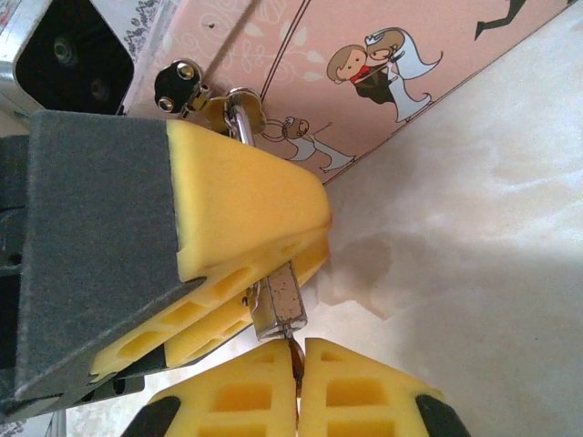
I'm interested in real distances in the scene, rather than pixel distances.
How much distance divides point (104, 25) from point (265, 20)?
68 millimetres

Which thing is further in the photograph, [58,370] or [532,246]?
[532,246]

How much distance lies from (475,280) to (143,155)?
8.7 cm

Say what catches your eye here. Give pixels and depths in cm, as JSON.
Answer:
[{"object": "small brass padlock", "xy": [279, 308], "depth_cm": 8.5}, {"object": "dark key", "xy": [293, 357], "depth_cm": 7.9}, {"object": "pink tin", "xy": [364, 55], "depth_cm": 10.6}]

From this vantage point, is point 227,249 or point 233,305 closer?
point 227,249

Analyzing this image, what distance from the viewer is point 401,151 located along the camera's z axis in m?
0.132

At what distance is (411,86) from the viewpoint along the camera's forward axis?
0.117 meters

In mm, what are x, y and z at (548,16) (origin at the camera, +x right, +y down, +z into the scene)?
(72, -58, 100)

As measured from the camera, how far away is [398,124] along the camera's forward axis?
0.132 meters

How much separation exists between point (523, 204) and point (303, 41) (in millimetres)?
73

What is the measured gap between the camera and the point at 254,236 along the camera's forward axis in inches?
2.90

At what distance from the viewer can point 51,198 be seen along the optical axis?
0.233ft

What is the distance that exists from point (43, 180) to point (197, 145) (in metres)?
0.032

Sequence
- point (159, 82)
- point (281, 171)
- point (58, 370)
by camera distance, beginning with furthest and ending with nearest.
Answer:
point (159, 82), point (281, 171), point (58, 370)

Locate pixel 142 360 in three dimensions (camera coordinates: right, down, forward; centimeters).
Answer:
(-4.4, 4.1, 10.6)

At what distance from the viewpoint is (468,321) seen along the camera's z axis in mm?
93

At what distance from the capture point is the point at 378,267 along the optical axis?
123mm

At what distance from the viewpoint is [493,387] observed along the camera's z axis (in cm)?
8.3
